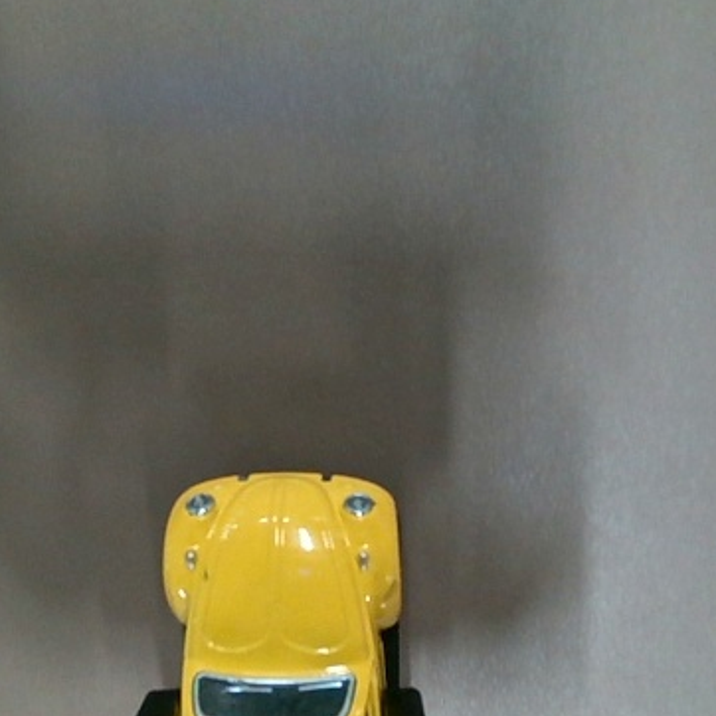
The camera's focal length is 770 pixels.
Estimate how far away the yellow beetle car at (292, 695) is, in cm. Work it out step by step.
Real span ≈ 3.5 cm
Opposite edges: (180, 695), (380, 695)
Span in pixels = 380 - 180 = 200 px
Depth = focal length · real span / span in pixels = 770 · 3.5 / 200 = 13.5 cm
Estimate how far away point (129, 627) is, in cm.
16.6
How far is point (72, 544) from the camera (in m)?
0.164
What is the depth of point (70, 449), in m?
0.161
